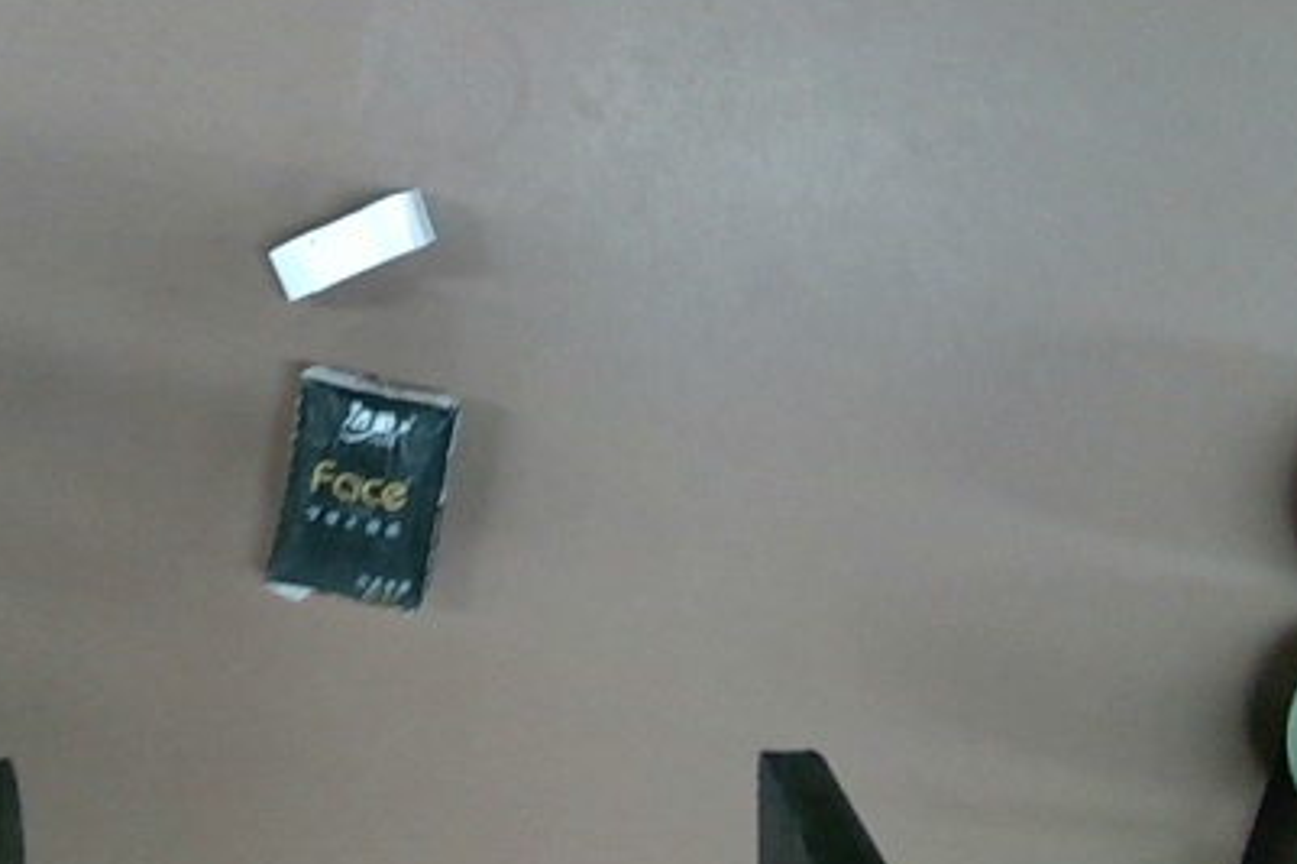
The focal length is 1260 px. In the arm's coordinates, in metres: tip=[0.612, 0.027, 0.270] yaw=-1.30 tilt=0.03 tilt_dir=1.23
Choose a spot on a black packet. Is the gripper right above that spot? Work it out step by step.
Black packet: at (360, 509)
Going straight down, the gripper lands at: (449, 426)
Gap right in the image ≈ -0.029 m
Gap up in the image ≈ -0.026 m
Image right, in the arm's axes = (cos(yaw), sin(yaw)) = (cos(-1.30), sin(-1.30)) = (0.267, -0.964)
Image up, in the arm's axes = (-sin(yaw), cos(yaw)) = (0.964, 0.267)
Move = gap right × image right + gap up × image up = -0.029 × (0.267, -0.964) + (-0.026) × (0.964, 0.267) = (-0.033, 0.021) m
Goal = tip + move = (0.612, 0.027) + (-0.033, 0.021) = (0.579, 0.048) m
Distance to move = √((-0.033)² + 0.021²) = 0.039 m
Lined up (within 0.02 m)? 0.039 ≥ 0.02, so no
